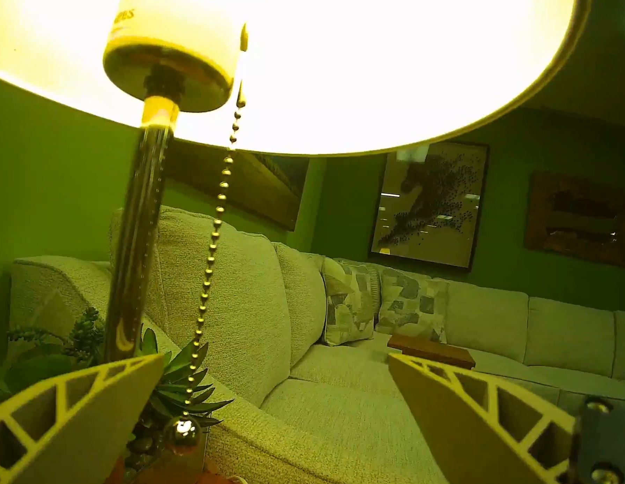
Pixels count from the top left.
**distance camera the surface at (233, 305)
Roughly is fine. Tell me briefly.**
I'd say 0.72 metres.

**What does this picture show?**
A gripper is open beneath a lit lamp with a pull chain, with a large light-coloured sectional sofa behind it.

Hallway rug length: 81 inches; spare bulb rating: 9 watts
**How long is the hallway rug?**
The hallway rug is 81 inches long.

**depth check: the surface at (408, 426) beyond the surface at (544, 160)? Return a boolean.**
False

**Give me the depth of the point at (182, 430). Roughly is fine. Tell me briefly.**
Looks like 0.11 metres.

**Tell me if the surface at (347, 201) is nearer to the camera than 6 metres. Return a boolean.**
True

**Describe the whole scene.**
A lit lamp with a beaded pull chain stands in the foreground, next to some green plants and between two open gripper jaws. Behind it, a light-coloured sectional sofa with patterned cushions runs along the walls of a room. Framed pictures hang on the walls, and everything has a yellow-green tint.

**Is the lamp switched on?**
Yes, it's lit.

